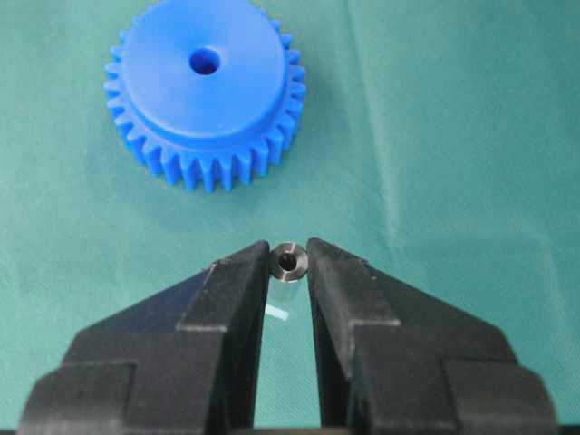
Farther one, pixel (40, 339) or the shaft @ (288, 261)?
Pixel (40, 339).
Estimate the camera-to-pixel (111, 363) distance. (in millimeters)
About 78 mm.
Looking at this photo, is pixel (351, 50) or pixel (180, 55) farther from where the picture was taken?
Pixel (351, 50).
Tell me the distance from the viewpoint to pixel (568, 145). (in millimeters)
About 261 mm.
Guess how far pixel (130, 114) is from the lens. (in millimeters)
About 214 mm.
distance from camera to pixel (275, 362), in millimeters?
About 229 mm.
